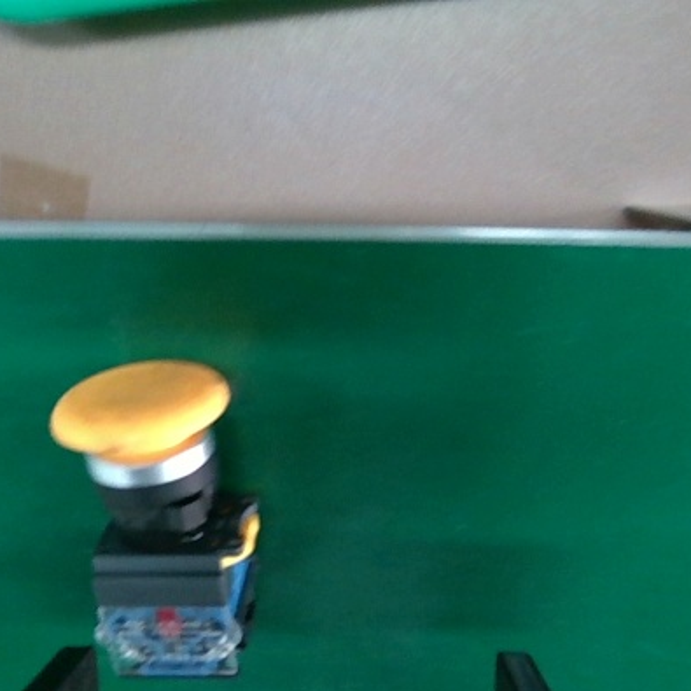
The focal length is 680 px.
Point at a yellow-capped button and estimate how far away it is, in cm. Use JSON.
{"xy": [139, 411], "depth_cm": 14.7}
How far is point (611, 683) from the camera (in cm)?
19.9
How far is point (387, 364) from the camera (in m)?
0.164
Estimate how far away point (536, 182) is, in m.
0.214
